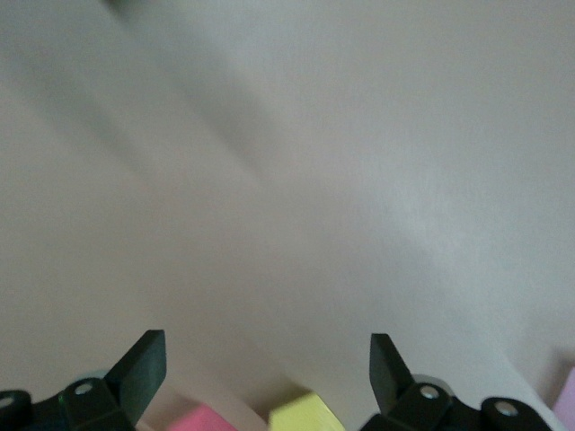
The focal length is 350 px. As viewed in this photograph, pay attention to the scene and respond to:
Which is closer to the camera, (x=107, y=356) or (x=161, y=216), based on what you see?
(x=161, y=216)

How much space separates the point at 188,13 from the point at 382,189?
0.665ft

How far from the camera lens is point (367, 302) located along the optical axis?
33.6 centimetres

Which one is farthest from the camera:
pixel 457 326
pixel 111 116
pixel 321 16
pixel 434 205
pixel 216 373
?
pixel 216 373

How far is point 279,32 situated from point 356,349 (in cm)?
29.9

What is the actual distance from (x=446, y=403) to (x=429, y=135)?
229 mm

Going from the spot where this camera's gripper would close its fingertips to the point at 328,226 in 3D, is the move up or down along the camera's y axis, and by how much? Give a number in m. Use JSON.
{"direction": "up", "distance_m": 0.056}

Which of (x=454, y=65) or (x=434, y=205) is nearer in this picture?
(x=454, y=65)

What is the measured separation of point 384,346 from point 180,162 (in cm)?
22.4

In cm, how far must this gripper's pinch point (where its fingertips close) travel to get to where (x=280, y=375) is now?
22.9

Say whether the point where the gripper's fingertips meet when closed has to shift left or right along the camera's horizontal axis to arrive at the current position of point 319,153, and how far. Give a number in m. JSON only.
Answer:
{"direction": "right", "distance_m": 0.034}

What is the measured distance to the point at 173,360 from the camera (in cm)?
36.2

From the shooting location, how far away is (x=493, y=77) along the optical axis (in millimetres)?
266

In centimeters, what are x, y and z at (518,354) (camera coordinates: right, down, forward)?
(23.6, 13.9, 35.6)

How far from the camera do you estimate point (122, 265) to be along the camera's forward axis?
32.4cm

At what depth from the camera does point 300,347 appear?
35.5cm

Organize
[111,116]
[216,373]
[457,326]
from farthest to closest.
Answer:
[216,373], [457,326], [111,116]

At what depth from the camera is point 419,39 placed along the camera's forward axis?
0.843ft

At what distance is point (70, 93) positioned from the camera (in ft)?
0.893

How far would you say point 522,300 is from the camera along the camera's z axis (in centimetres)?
33.4

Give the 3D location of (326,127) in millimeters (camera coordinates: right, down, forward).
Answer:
(29, -74, 279)

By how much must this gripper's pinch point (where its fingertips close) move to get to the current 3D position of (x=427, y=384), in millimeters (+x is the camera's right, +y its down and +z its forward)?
(53, -11, -57)

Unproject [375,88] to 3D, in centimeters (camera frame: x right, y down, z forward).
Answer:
(6.6, -10.2, 26.9)

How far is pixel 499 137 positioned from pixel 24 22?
37.5 cm

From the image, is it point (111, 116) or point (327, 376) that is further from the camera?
point (327, 376)

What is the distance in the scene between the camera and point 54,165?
11.50 inches

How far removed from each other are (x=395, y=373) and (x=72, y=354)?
14.55 inches
